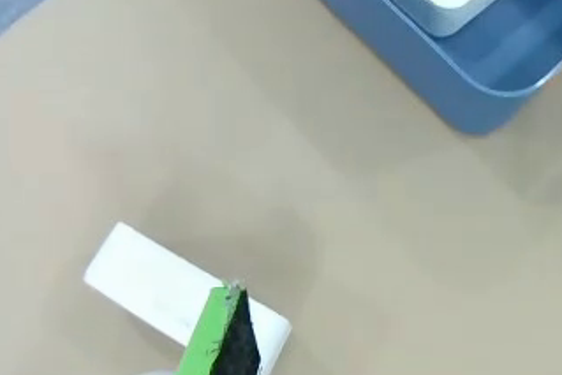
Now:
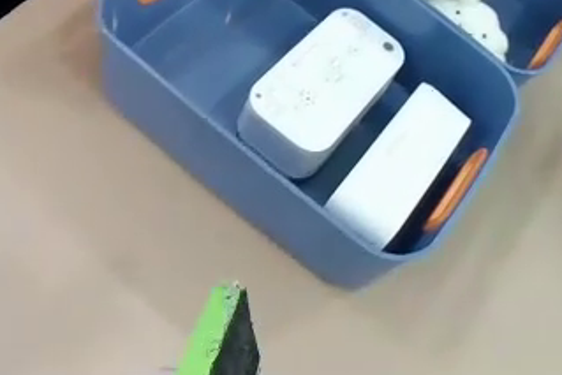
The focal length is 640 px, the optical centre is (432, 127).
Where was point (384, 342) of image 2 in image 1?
[496, 190]
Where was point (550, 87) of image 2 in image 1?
out of view
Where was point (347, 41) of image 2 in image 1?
out of view
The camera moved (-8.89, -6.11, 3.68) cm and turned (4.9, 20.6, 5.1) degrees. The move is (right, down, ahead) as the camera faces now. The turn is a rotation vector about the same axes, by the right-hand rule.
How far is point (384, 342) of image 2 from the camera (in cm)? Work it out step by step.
In image 1: (496, 190)
Lens distortion: too large to triangulate
Depth by eye ≈ 44.9 cm
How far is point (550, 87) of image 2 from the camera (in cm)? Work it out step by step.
In image 1: out of view, so can't triangulate
Depth by eye ≈ 65.9 cm
